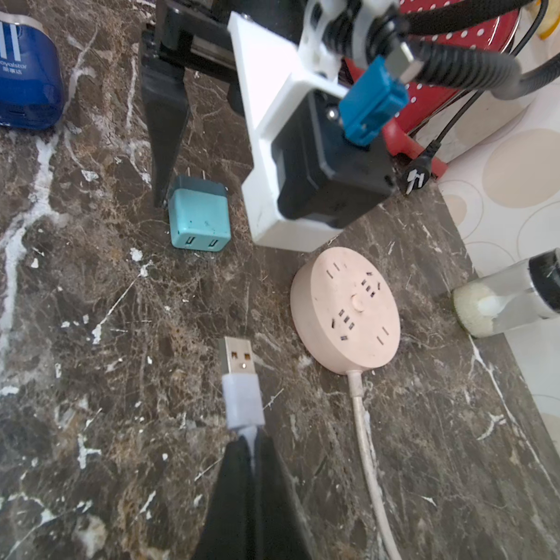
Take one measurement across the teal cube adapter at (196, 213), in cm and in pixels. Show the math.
Actual span ~ 4.3 cm
Edge pixels: (169, 216), (228, 211)
Span in pixels = sqrt((228 - 169)**2 + (216 - 211)**2) = 59 px
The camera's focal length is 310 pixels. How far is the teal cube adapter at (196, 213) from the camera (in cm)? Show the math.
Distance from the camera = focal length * actual span / span in pixels = 310 * 4.3 / 59 = 22.6 cm
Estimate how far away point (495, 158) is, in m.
0.486
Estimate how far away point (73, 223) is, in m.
0.203
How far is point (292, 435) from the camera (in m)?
0.221
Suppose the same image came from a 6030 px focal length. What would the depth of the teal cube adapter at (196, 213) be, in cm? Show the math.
Distance from the camera = focal length * actual span / span in pixels = 6030 * 4.3 / 59 = 439.5 cm
